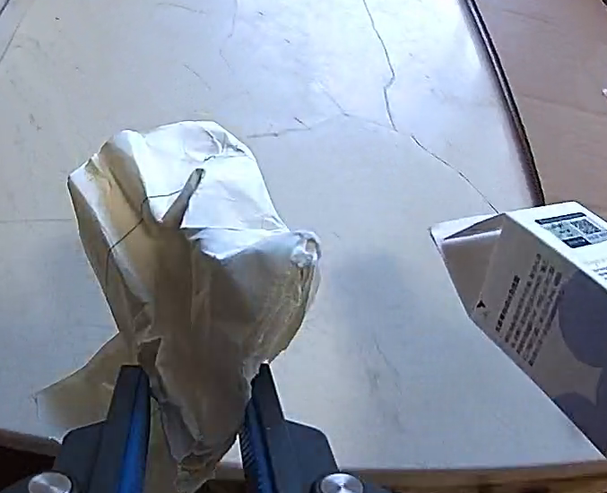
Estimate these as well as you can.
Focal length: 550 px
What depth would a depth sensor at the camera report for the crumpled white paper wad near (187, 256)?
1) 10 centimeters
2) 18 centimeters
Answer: 1
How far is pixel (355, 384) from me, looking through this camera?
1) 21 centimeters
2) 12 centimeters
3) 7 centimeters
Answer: 1
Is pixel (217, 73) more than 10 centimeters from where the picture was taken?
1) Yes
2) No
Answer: 1
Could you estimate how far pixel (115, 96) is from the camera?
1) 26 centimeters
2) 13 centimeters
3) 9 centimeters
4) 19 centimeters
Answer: 1
